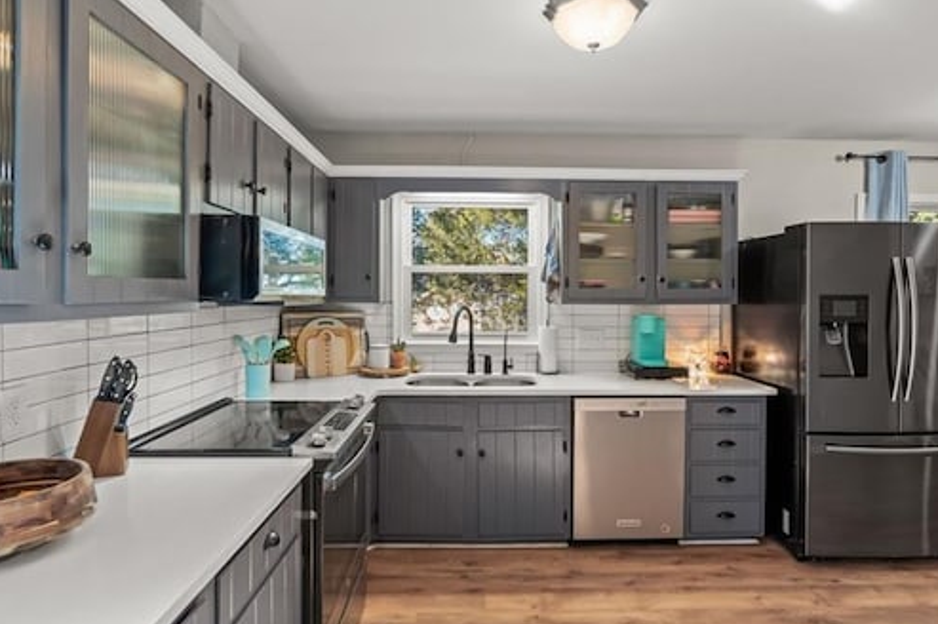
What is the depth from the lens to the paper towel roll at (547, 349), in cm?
384.8
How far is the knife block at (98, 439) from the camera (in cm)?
168.5
